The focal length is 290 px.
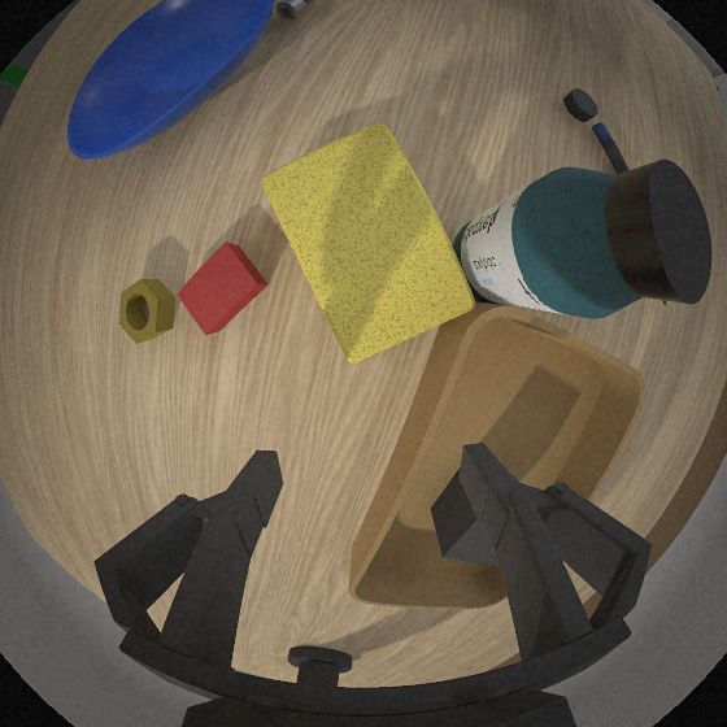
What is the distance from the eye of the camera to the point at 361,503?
17.0cm

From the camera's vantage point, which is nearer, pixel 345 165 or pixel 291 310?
pixel 345 165

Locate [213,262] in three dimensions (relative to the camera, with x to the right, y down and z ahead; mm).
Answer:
(-72, -48, 120)

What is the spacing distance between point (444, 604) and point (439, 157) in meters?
0.286

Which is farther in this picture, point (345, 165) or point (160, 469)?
point (160, 469)

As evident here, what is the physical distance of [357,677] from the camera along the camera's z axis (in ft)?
0.941

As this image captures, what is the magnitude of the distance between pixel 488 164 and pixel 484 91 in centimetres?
5.5

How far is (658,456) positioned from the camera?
6.47 inches

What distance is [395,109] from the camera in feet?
0.367

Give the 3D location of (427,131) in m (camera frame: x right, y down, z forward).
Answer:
(0.034, -0.122, 0.115)

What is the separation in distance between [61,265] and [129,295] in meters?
0.120

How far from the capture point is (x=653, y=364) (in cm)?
14.2

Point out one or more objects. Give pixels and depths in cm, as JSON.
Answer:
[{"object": "nut", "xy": [136, 313], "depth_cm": 13.5}, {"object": "sponge", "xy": [369, 242], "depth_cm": 10.3}, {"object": "tray", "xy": [519, 419], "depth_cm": 15.0}, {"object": "block", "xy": [221, 288], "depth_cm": 12.3}, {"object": "bottle", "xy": [591, 242], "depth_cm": 4.5}]

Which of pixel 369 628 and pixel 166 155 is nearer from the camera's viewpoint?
pixel 166 155

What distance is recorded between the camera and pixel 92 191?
118 mm

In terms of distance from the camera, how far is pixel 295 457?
16.2 centimetres

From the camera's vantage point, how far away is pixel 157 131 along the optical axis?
87 mm

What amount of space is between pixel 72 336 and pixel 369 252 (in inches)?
9.47
